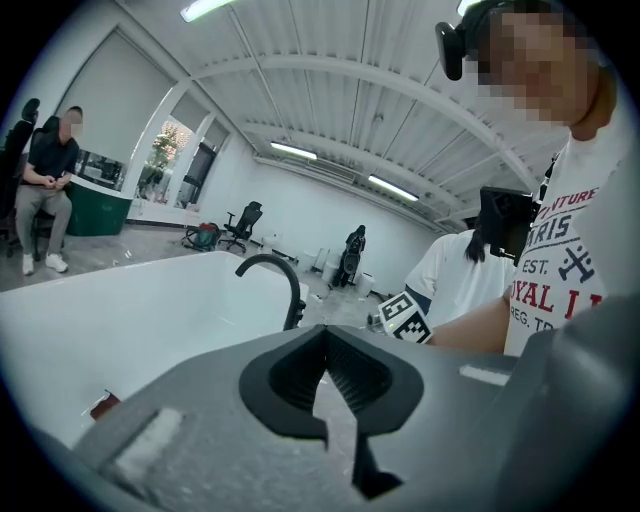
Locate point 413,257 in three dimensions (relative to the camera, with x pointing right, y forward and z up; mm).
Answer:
(2694, 3987, -189)

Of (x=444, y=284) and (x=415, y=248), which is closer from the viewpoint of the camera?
(x=444, y=284)

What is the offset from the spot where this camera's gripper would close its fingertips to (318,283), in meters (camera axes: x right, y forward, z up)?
(-0.065, 3.172, -0.667)

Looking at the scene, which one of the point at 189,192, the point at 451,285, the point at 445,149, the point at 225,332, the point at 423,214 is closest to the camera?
the point at 451,285

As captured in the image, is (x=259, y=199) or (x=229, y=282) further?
(x=259, y=199)

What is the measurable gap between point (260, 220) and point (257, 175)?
1377 mm

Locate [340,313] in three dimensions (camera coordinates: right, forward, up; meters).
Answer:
(0.297, 2.192, -0.958)

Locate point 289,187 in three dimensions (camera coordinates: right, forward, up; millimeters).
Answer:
(-885, 3988, 1785)

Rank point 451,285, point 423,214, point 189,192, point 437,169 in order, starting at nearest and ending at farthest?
1. point 451,285
2. point 437,169
3. point 189,192
4. point 423,214

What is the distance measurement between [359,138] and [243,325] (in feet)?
10.436

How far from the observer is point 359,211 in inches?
157.21

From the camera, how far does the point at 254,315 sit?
980 mm

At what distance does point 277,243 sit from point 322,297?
223.9 cm

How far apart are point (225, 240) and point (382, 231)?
3.977m

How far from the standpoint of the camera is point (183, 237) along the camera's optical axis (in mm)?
2195

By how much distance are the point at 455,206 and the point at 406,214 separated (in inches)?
54.68

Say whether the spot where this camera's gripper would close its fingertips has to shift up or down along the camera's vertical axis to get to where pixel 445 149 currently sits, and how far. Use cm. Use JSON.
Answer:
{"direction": "up", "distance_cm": 155.0}

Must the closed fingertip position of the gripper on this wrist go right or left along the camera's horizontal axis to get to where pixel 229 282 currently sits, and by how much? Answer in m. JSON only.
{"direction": "left", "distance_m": 0.682}

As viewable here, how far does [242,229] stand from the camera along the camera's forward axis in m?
2.949

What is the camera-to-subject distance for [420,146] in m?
1.806

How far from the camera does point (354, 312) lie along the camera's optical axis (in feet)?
7.951

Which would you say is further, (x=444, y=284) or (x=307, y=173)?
(x=307, y=173)

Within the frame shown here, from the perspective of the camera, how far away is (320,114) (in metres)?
2.027

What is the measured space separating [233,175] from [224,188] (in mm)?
442

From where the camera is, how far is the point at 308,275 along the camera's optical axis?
3629 millimetres

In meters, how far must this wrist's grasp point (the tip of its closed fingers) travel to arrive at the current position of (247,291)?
1.074

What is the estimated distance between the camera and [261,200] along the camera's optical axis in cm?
403.1
